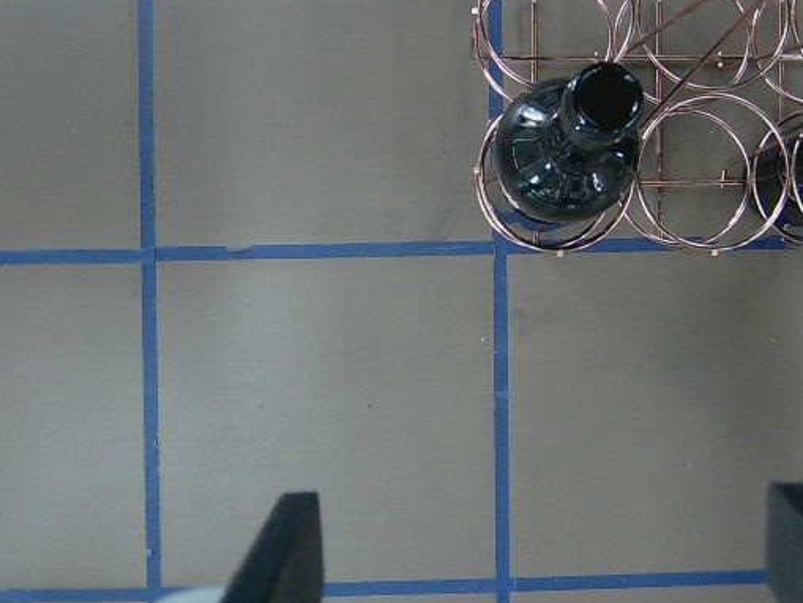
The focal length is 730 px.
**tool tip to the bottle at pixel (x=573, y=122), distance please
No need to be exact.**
0.15 metres

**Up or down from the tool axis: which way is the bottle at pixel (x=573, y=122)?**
up

